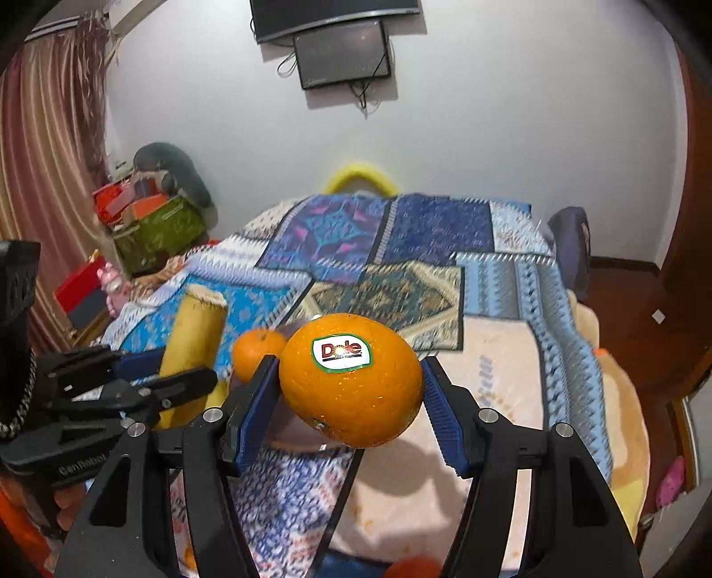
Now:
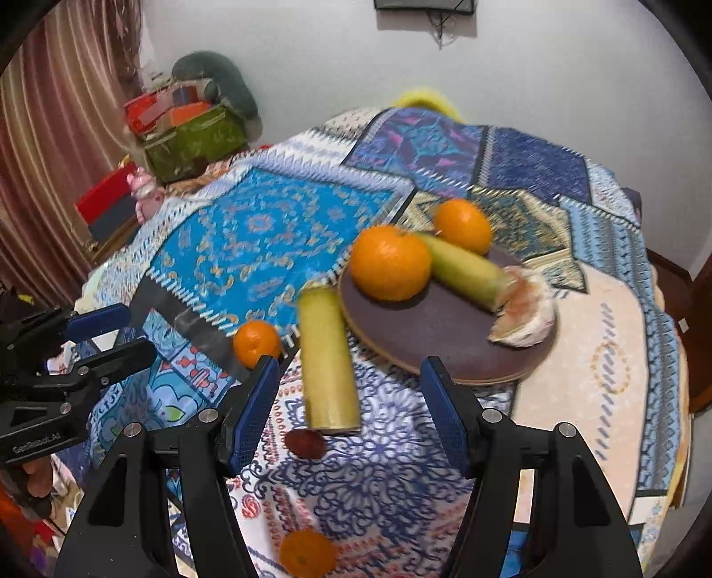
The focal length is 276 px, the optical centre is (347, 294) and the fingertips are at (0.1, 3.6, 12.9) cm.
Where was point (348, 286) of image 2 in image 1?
[235, 382]
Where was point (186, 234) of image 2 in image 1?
[137, 338]
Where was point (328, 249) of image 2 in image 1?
[229, 348]
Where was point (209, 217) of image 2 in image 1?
[152, 324]
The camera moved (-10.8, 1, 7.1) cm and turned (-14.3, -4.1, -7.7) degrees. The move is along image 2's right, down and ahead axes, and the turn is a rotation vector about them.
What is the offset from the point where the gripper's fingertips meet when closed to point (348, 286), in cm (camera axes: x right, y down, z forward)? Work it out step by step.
Match in image 1: (235, 382)
Lens distortion: too large to triangulate
Depth by eye ≈ 22.7 cm
Right of the camera = (x - centre x) · depth / focal length = (348 - 347) · 22.7 / 276 = 0.1 cm
Down from the camera = (y - centre y) · depth / focal length = (286 - 294) · 22.7 / 276 = -0.7 cm
From the fingertips = (right, down, depth) - fingertips = (0.1, -0.7, 22.7) - (0.1, 3.6, 12.9) = (0.0, -4.3, 9.8) cm
Would closing now pinch that exact spot? no
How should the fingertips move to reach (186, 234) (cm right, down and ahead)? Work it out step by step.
Match in image 1: (137, 338)
Lens distortion: too large to triangulate
Depth by eye ≈ 27.8 cm
Right of the camera ≈ -18.9 cm
Down from the camera ≈ -7.0 cm
From the fingertips = (right, down, depth) - fingertips = (-18.9, -7.0, 27.8) - (0.1, 3.6, 12.9) = (-19.0, -10.6, 14.9) cm
Would closing now pinch that exact spot? no
